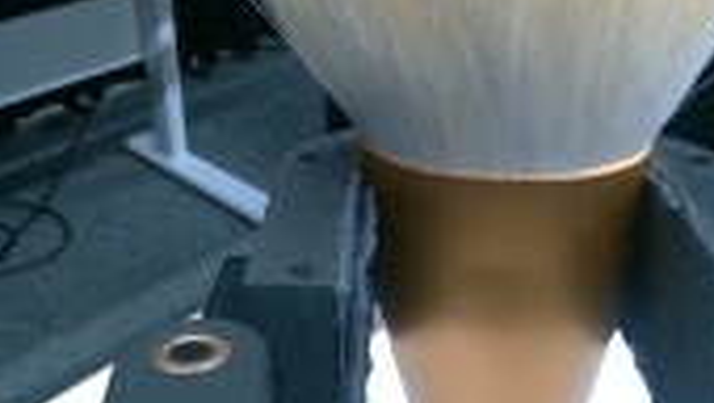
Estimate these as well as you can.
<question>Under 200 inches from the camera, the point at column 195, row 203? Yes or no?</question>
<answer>Yes.</answer>
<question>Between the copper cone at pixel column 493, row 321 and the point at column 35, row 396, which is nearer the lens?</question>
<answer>The copper cone at pixel column 493, row 321.</answer>
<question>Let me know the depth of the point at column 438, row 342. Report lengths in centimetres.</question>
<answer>9.6 centimetres.</answer>
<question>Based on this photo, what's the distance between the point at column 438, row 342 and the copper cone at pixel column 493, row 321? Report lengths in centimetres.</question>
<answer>0.7 centimetres.</answer>
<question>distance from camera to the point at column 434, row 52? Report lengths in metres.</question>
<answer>0.077 metres.</answer>
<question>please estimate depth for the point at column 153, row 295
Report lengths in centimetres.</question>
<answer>163.5 centimetres.</answer>
